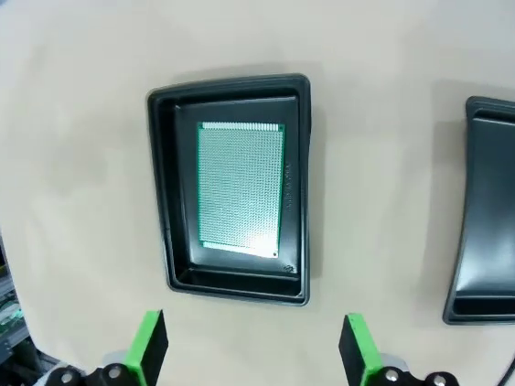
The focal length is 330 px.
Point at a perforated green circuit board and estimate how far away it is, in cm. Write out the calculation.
Position in the image: (240, 184)
Endpoints: (237, 252), (241, 123)
Apparent span = sqrt((241 - 237)**2 + (252 - 123)**2) = 129 px
True span ~ 12.0 cm
Depth = focal length * true span / apparent span = 330 * 12.0 / 129 = 30.7 cm
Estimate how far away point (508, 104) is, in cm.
18.0
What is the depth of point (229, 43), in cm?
25.7
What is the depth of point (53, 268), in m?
0.40
